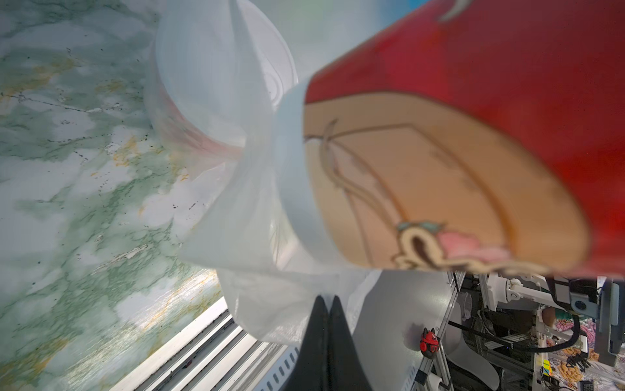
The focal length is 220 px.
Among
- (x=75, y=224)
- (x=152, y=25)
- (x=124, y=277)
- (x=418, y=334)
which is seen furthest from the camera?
(x=418, y=334)

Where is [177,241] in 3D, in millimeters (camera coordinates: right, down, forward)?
(-171, 63, 258)

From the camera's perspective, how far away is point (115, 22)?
0.227m

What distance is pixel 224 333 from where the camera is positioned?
290 millimetres

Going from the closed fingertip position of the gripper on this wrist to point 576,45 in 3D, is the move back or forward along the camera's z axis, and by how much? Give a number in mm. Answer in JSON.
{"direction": "back", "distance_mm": 62}

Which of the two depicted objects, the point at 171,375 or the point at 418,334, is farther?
the point at 418,334

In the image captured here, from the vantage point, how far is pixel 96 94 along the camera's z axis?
0.216 metres

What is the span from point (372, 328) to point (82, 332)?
19.10 inches

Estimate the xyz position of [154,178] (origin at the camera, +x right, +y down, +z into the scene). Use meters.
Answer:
(-0.188, -0.006, 0.245)

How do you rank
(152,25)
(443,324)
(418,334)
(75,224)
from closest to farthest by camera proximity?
(75,224)
(152,25)
(418,334)
(443,324)

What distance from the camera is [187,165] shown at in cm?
26.7

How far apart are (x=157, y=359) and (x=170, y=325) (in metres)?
0.031

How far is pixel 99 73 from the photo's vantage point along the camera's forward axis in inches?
8.57

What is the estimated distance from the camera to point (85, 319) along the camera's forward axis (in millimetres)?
206

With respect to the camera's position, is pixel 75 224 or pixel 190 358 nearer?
pixel 75 224

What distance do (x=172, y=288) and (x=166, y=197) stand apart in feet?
0.324

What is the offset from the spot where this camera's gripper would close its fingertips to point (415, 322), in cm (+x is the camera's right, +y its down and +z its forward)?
(27.5, 33.2, 55.1)

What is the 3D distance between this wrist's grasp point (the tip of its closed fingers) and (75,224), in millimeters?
255

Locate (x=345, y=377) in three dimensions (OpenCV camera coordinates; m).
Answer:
(0.006, 0.048, 0.058)

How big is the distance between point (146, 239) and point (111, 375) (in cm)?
12.4

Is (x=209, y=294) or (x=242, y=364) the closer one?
(x=209, y=294)

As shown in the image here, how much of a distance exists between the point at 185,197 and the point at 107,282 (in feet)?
0.332

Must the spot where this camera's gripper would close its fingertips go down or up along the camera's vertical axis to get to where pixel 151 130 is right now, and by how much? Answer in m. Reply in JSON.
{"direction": "up", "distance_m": 0.107}

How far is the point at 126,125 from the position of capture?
0.231 metres

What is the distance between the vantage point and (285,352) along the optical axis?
35.0 cm

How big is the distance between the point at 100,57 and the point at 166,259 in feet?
0.677

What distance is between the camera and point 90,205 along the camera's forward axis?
210 mm
